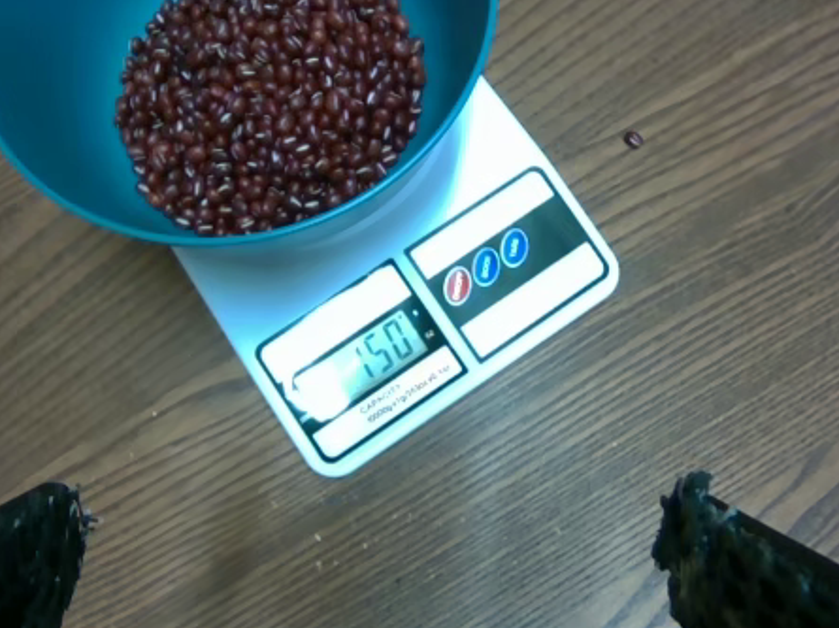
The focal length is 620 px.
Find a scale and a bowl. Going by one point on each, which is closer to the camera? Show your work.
Scale: pixel (376, 317), depth ≈ 25.0 cm
Bowl: pixel (53, 16), depth ≈ 21.7 cm
Compare the depths: 21.7 < 25.0
Closer: bowl
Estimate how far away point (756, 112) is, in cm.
28.3
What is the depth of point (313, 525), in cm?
25.3
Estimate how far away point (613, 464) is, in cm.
25.4
